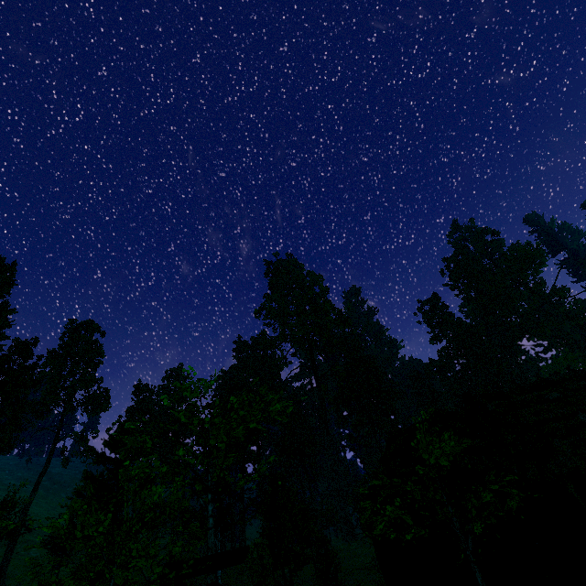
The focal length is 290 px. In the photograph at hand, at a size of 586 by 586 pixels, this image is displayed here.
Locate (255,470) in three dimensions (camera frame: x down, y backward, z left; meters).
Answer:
(12.42, -20.55, 2.66)

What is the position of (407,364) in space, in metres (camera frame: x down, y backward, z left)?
(19.41, -79.12, -31.03)

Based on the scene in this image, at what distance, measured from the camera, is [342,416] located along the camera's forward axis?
166ft

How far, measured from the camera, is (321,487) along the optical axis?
248ft

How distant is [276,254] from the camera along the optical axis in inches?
2655

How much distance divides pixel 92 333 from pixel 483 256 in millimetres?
85947

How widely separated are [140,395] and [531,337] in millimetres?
71951

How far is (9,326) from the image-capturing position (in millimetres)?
35281

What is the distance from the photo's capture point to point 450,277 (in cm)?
6262

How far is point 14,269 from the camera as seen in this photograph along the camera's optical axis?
127ft

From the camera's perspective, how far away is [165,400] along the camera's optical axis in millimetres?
17344

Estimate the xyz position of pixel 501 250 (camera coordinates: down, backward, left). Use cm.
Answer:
(-991, -6819, -4848)

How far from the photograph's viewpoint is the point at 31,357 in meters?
37.8

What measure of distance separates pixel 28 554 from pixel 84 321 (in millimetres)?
32157

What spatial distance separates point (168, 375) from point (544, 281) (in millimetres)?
80688

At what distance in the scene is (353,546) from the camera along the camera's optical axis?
3538cm
